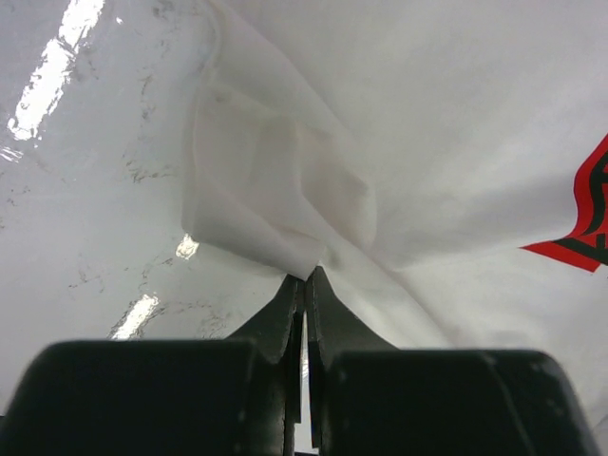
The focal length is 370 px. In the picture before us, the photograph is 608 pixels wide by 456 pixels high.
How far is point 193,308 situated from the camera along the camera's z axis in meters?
0.184

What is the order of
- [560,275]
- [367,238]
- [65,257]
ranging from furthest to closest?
1. [560,275]
2. [367,238]
3. [65,257]

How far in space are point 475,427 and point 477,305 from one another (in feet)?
0.808

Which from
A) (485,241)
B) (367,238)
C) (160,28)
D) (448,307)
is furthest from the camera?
(448,307)

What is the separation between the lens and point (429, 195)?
18.9 centimetres

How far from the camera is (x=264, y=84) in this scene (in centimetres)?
13.5

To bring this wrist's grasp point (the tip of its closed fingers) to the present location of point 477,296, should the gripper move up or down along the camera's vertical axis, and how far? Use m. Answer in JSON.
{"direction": "down", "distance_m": 0.026}

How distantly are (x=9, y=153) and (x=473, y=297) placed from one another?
9.96 inches

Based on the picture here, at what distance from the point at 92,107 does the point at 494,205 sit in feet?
0.635

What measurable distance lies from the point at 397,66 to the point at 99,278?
0.505ft

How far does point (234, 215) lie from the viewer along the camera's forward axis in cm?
15.0

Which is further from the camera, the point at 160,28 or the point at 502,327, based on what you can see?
the point at 502,327

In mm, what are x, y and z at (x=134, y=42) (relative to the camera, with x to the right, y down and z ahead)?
(-57, -60, 119)

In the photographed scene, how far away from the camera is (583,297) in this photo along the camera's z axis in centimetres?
29.1

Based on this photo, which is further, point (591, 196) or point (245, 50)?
point (591, 196)

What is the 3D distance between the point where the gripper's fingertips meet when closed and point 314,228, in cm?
2.7

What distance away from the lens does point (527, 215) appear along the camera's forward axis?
20.8 cm

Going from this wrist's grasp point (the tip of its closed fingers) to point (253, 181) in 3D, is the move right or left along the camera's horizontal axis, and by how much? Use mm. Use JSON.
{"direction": "left", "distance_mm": 21}

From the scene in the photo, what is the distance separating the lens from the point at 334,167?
0.161 m

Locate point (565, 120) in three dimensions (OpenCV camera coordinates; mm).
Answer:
(132, -56, 189)

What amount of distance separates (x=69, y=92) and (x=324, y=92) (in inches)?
3.49

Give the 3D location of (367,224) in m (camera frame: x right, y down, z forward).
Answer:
(0.028, -0.002, 0.182)

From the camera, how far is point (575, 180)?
213 mm

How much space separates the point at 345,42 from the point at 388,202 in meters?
0.077

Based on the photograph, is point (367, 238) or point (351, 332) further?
point (367, 238)

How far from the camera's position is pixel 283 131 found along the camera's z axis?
0.146m

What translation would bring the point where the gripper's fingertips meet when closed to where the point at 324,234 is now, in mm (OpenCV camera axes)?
(9, -16, 22)
